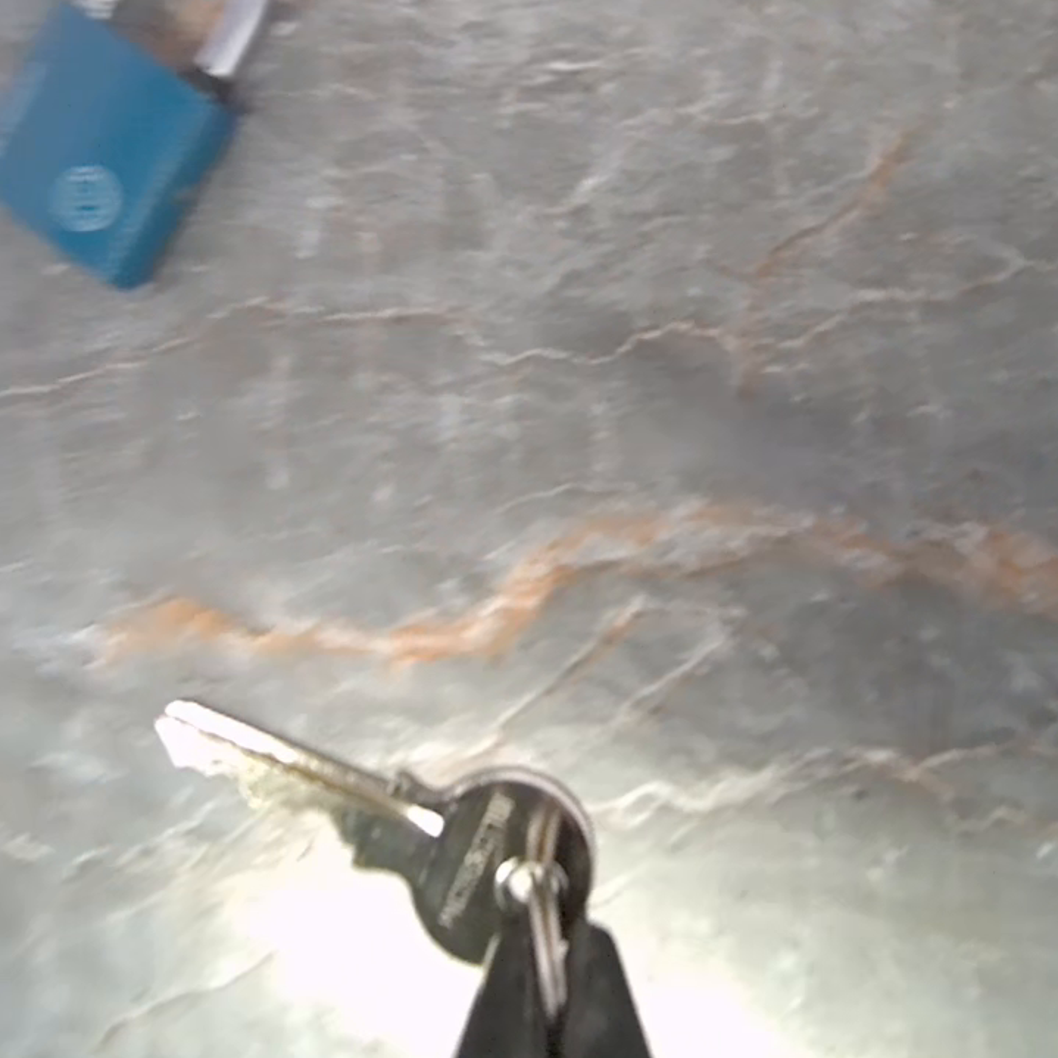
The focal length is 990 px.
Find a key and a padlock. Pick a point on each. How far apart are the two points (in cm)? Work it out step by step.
Key: at (486, 832), depth ≈ 10.1 cm
Padlock: at (93, 156), depth ≈ 16.7 cm
Gap across the image ≈ 10.7 cm
Depth gap = 16.7 - 10.1 = 6.6 cm
Straight-line distance = sqrt(gap across the image^2 + depth gap^2) = sqrt(10.7^2 + 6.6^2) = 12.6 cm
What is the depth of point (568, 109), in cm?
16.4
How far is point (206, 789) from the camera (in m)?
0.17
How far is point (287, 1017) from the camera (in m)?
0.17
